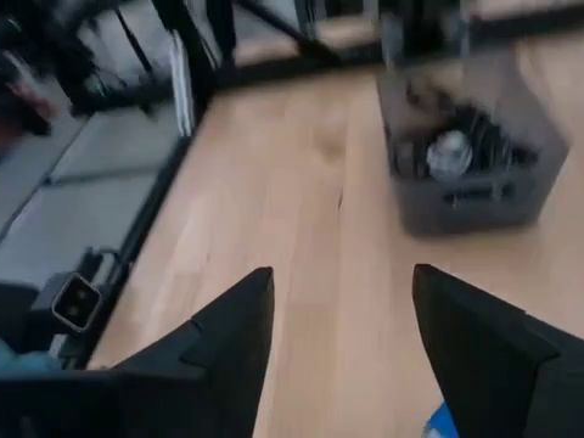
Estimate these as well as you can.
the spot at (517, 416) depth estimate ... 0.06 metres
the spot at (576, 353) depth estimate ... 0.06 metres
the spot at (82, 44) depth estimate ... 0.70 metres
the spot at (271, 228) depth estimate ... 0.42 metres
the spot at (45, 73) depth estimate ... 0.72 metres
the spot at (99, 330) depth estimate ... 0.39 metres
